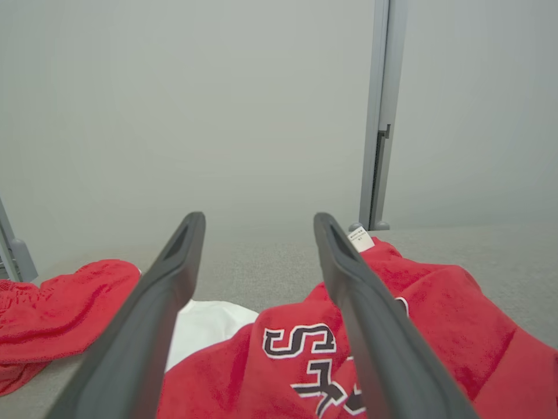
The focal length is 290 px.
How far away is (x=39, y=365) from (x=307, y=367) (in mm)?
246

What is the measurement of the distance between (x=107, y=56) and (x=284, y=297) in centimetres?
65.2

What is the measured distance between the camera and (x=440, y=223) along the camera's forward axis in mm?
803

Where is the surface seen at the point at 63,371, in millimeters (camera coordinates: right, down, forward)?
(-198, 150, 250)

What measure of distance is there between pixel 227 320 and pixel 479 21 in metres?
0.79

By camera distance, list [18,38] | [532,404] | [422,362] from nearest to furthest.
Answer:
[422,362], [532,404], [18,38]

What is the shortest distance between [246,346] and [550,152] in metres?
0.92

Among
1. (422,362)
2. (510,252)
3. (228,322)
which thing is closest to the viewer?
(422,362)

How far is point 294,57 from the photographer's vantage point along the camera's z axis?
2.058ft

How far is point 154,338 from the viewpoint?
0.06 m

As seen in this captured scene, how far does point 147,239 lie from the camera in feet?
2.56

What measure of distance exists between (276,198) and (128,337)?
2.282 ft

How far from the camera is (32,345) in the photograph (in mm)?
246

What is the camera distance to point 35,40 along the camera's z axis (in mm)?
582

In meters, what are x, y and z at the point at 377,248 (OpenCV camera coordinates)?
(0.124, 0.049, 0.364)

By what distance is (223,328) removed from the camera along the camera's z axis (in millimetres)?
282

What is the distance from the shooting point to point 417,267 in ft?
1.02

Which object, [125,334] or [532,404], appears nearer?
[125,334]

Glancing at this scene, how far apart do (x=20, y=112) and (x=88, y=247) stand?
15.07 inches

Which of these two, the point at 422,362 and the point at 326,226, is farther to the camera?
the point at 326,226

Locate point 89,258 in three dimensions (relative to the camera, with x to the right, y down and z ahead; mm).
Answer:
(-319, 84, 465)

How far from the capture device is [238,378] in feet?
0.66

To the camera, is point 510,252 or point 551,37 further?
point 551,37
